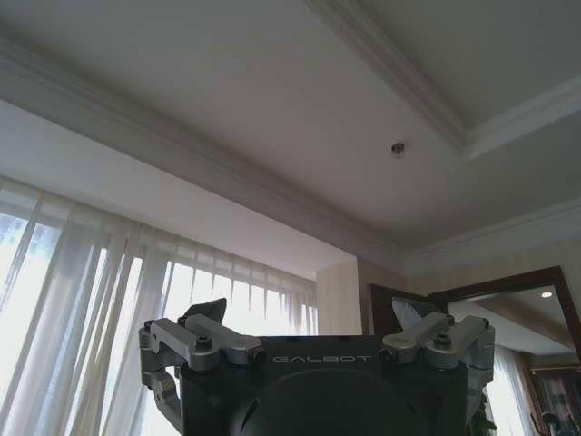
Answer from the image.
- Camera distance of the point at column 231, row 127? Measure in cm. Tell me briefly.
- 179cm.
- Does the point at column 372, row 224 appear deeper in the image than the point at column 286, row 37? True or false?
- True.
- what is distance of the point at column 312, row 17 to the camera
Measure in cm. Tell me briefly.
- Around 130cm.
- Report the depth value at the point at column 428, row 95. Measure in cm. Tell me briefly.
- Roughly 168cm from the viewpoint.
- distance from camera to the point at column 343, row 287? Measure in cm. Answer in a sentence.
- It's roughly 261cm from the lens.
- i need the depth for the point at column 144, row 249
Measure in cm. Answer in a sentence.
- The point at column 144, row 249 sits about 246cm away.
